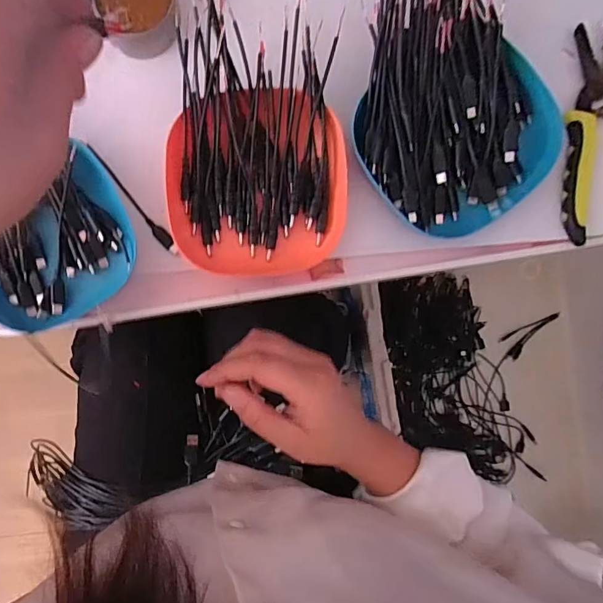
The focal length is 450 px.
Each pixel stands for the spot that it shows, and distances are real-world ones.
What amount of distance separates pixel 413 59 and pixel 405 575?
0.36 meters

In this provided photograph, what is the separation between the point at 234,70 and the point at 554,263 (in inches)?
30.48

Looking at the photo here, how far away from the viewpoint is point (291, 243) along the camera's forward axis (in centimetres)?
38.8

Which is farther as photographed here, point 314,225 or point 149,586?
point 314,225

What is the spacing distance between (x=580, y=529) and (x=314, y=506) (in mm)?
869

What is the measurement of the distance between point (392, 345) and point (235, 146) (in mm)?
501

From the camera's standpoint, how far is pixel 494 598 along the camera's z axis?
0.758 feet

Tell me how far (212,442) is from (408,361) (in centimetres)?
46.5

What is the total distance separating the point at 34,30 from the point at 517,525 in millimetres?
412

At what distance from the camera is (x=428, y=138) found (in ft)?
1.30

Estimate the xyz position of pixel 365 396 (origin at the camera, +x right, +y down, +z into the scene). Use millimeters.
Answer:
(110, 178, 813)

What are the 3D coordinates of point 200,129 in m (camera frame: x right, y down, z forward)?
(-0.082, -0.129, 0.370)

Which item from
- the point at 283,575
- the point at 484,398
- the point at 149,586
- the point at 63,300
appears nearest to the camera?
the point at 149,586

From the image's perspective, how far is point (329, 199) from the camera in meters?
0.39

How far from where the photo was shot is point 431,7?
0.38m

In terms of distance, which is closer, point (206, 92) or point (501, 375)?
point (206, 92)

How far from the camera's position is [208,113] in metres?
0.37

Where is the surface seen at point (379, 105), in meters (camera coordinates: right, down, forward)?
(0.053, -0.141, 0.384)

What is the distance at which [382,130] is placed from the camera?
38.4 cm

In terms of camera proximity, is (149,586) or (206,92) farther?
(206,92)

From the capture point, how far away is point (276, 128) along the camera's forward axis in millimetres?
382

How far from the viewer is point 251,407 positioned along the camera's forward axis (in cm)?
29.4

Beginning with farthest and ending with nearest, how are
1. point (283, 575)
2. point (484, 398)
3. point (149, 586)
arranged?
point (484, 398), point (283, 575), point (149, 586)
